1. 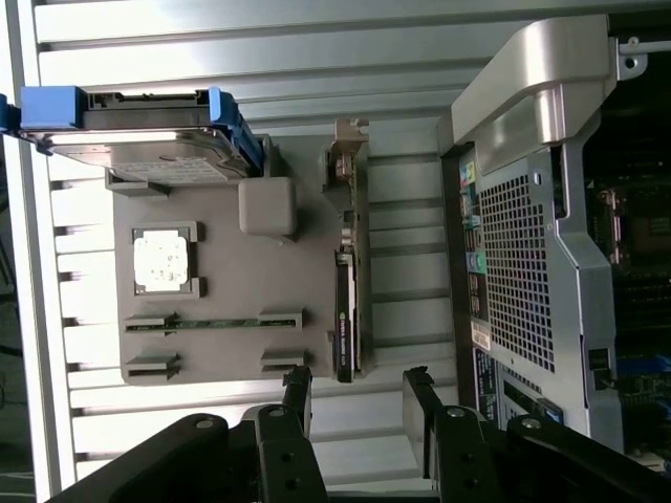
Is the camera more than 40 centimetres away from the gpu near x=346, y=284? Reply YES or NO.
NO.
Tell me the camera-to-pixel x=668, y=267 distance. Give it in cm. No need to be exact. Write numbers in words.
Thirty-four centimetres.
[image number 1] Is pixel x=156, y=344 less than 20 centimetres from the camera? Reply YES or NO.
NO.
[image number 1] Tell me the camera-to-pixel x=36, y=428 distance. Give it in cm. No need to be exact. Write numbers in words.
Thirty-six centimetres.
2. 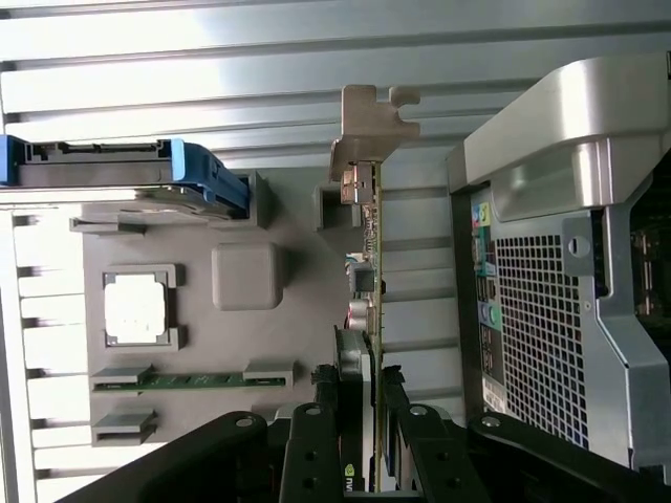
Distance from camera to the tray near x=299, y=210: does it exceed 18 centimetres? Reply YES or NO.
YES.
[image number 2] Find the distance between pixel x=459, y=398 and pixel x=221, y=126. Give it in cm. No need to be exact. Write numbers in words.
Twenty-eight centimetres.
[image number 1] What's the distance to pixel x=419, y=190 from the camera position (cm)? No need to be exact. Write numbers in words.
Thirty-six centimetres.
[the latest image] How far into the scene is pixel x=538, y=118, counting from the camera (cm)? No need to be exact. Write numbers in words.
Eighteen centimetres.
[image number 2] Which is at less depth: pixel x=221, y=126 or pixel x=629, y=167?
Pixel x=629, y=167.
